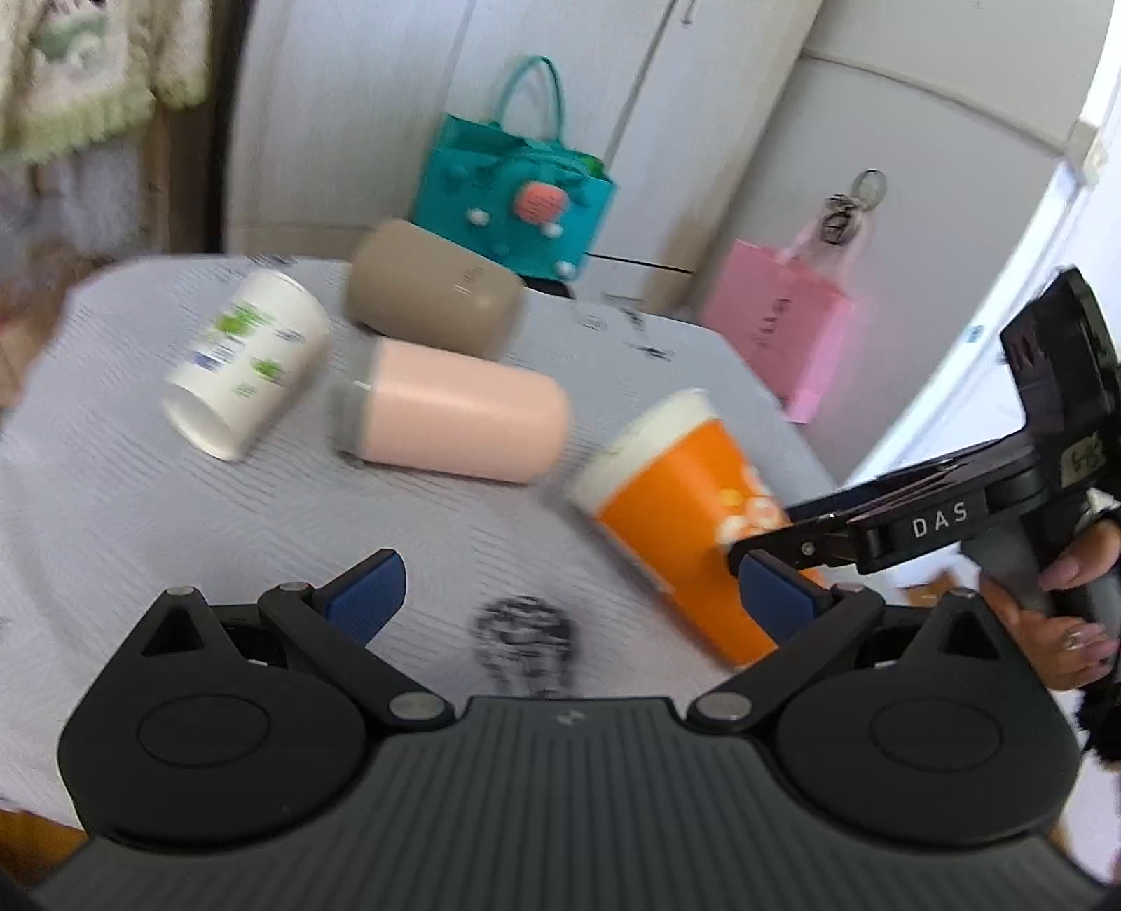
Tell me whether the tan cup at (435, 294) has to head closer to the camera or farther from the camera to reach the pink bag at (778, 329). farther
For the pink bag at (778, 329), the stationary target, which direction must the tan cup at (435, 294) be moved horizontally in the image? right
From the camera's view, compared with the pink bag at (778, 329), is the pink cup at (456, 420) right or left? left
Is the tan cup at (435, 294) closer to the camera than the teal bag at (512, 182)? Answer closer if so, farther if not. closer
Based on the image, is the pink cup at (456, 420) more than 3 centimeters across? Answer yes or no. yes
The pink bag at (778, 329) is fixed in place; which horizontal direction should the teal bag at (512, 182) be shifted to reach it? right
